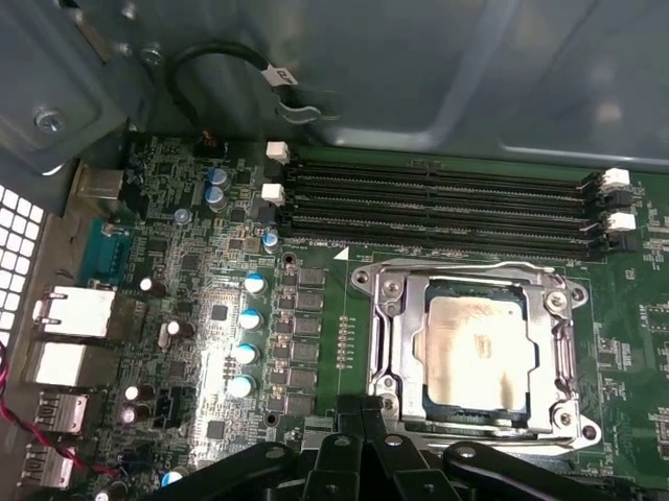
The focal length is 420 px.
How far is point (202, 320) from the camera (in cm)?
17.3
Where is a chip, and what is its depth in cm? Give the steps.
Location: (303, 352)
Opposite edges: (290, 351), (317, 352)
Apparent size = √((317 - 290)² + (352 - 351)²) = 27 px
Actual size ≈ 1.1 cm
Depth = focal length × actual size / apparent size = 420 × 1.1 / 27 = 17.1 cm
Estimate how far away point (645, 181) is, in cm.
19.5
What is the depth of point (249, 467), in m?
0.097
